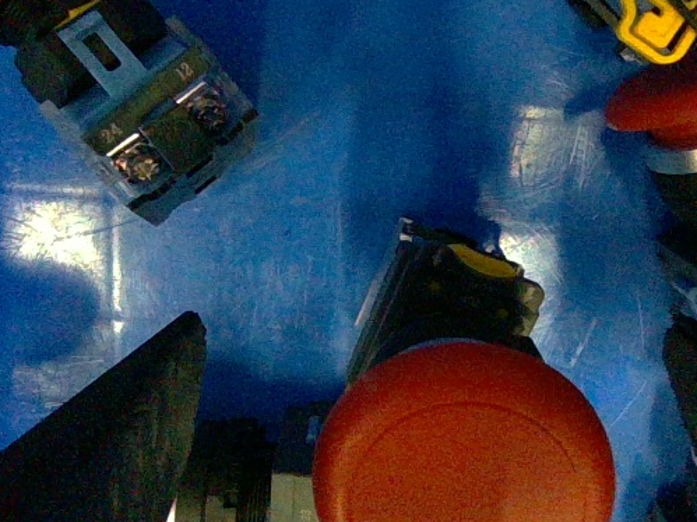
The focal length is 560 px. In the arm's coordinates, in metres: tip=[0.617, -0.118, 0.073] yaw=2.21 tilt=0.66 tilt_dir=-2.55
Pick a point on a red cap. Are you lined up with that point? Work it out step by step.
Red cap: at (464, 443)
Spot straight below the gripper: (425, 324)
Offset right in the picture ≈ 0.000 m
Offset up in the picture ≈ -0.011 m
Picture right, in the arm's axes = (cos(yaw), sin(yaw)) = (cos(2.21), sin(2.21)) = (-0.597, 0.803)
Picture up, in the arm's axes = (-sin(yaw), cos(yaw)) = (-0.803, -0.597)
Move = offset right * picture right + offset up * picture up = 0.000 * (-0.597, 0.803) + (-0.011) * (-0.803, -0.597) = (0.009, 0.007) m
Target = tip + move = (0.617, -0.118) + (0.009, 0.007) = (0.626, -0.111) m
Distance to move = sqrt(0.009^2 + 0.007^2) = 0.011 m
Lined up (within 0.02 m)? 0.011 < 0.02, so yes
